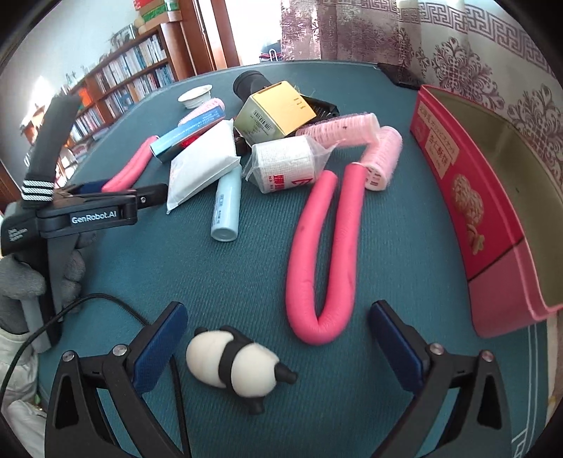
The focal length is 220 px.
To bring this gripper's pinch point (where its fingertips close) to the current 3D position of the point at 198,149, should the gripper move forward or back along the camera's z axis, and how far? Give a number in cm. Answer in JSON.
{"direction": "forward", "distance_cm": 3.1}

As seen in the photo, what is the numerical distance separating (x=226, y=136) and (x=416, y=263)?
0.162 m

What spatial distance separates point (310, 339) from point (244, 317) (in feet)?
0.127

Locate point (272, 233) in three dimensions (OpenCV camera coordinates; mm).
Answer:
(-3, -4, 139)

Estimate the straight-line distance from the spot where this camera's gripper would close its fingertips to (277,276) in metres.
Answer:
0.017

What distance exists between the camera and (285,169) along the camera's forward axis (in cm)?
13.6

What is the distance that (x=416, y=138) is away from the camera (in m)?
0.175

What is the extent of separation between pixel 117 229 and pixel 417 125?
0.318 m

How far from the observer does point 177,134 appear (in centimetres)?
19.1

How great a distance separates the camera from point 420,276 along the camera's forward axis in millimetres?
108

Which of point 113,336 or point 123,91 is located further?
point 123,91

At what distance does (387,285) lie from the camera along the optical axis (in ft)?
0.360

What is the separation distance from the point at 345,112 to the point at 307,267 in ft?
0.691

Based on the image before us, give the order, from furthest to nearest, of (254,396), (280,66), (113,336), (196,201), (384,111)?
1. (280,66)
2. (384,111)
3. (196,201)
4. (113,336)
5. (254,396)

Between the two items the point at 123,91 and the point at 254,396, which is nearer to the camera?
the point at 254,396

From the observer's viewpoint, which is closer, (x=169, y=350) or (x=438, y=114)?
(x=169, y=350)

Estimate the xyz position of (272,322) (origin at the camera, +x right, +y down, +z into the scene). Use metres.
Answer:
(-0.003, 0.044, 0.109)

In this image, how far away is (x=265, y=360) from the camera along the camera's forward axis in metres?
0.083

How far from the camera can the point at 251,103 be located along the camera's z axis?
141 mm

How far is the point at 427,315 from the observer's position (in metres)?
0.096

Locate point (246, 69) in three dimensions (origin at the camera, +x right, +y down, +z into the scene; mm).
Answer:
(-77, -424, 407)

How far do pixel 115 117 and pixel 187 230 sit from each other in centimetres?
190.5

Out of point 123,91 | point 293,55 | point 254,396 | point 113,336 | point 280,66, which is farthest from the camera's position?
point 123,91

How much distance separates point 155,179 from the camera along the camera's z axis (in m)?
0.197

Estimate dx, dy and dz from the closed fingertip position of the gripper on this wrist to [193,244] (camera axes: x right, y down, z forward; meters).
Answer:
(-0.060, -0.034, 0.014)

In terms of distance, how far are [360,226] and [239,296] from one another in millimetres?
88

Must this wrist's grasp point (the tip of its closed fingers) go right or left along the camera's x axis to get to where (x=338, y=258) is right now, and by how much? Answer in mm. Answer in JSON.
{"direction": "right", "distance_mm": 31}
